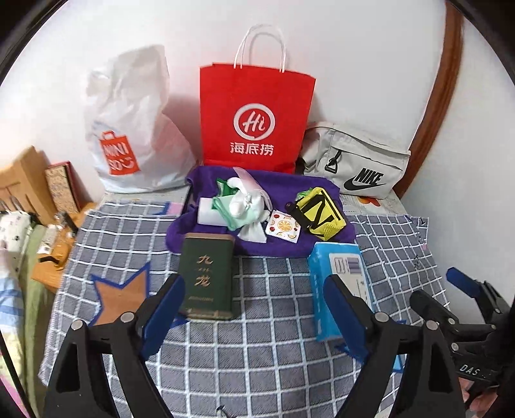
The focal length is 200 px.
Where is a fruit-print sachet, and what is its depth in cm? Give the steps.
Location: (285, 225)
Edge pixels: (268, 221), (300, 231)
Apparent size = sqrt((300 - 268)^2 + (231 - 221)^2) = 34 px
Actual size ≈ 6.6 cm
Distance from the camera = focal length * actual size / apparent size = 200 * 6.6 / 34 = 38.8 cm
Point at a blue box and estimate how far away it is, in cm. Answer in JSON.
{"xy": [336, 257], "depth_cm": 29.7}
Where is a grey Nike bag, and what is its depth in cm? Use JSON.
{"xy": [357, 161], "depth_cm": 43.2}
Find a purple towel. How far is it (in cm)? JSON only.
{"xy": [283, 190], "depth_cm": 47.2}
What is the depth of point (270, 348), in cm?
25.0
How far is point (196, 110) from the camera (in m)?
0.43
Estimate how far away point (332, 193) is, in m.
0.44
